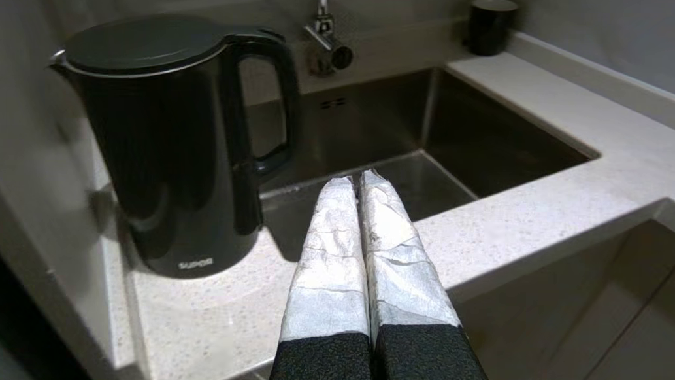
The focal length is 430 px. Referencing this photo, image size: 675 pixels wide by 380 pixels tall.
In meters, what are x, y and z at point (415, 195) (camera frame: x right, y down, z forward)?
(0.162, 0.013, 0.897)

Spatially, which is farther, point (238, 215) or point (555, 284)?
point (555, 284)

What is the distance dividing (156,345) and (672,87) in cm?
81.7

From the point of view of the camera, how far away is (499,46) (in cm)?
90.9

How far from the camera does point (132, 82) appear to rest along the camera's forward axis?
0.29 m

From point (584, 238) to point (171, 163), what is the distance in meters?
0.47

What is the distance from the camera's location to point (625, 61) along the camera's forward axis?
74.7 cm

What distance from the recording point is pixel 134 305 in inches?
14.91

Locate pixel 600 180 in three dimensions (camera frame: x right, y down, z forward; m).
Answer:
(0.355, -0.013, 0.590)

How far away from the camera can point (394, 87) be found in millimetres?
876

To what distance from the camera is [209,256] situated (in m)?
0.42

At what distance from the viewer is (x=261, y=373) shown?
36.4 centimetres

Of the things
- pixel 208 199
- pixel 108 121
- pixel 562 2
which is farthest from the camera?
pixel 562 2

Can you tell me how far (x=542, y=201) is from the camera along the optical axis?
552 millimetres

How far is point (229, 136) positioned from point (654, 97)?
2.294 ft

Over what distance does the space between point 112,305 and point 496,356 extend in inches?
22.82

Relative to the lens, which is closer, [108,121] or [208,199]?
[108,121]

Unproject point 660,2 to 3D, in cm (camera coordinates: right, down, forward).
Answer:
(49.0, -28.4, 68.1)

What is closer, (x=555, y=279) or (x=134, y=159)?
(x=134, y=159)

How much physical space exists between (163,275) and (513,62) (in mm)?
786

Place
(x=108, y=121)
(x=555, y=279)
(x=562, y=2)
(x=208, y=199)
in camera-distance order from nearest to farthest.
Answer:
(x=108, y=121) < (x=208, y=199) < (x=555, y=279) < (x=562, y=2)

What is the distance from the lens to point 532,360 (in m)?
0.79

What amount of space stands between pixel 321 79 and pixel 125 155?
0.53 metres
